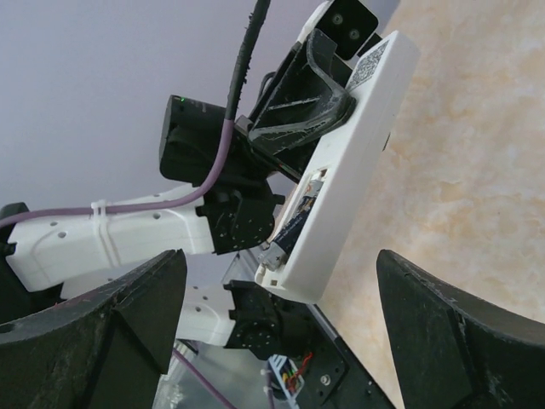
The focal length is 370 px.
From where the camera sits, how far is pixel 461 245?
16.11 inches

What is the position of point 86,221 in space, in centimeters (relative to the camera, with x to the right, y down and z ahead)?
(-17.4, 1.6, 35.2)

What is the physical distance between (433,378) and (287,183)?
68.1 centimetres

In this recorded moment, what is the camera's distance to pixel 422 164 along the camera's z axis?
1.632ft

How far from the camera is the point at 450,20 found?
1.809ft

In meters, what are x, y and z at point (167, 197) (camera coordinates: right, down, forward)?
(-0.103, -0.007, 0.368)

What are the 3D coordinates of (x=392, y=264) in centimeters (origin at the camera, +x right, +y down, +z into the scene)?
(4.2, 2.1, 12.6)

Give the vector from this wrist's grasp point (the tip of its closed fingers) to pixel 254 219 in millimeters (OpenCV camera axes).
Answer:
(-20, -7, 214)

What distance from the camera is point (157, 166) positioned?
69.1cm

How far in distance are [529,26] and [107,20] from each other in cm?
59.2

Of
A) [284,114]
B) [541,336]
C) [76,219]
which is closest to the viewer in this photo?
[541,336]

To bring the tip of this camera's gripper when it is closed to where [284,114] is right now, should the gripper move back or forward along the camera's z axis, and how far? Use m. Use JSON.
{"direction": "forward", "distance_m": 0.088}

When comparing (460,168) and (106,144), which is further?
(106,144)

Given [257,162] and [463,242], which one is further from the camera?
[463,242]

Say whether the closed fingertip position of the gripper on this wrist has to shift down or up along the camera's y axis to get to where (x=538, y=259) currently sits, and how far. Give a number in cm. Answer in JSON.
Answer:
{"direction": "down", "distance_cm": 3.1}

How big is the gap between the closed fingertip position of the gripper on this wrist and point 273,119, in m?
0.12

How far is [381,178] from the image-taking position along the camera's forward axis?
1.815 feet

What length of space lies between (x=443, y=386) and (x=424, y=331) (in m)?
0.01

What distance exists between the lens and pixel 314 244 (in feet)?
0.50

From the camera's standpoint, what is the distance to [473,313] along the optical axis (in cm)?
8.3

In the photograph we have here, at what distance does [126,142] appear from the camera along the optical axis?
65.6 cm

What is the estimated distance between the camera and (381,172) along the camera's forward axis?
556 millimetres

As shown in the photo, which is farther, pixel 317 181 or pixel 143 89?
pixel 143 89

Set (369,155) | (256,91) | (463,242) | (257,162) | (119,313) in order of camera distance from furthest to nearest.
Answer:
(256,91) → (463,242) → (257,162) → (369,155) → (119,313)

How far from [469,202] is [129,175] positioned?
55.8cm

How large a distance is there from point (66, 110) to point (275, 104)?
0.50 meters

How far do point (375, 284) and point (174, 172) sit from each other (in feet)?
1.01
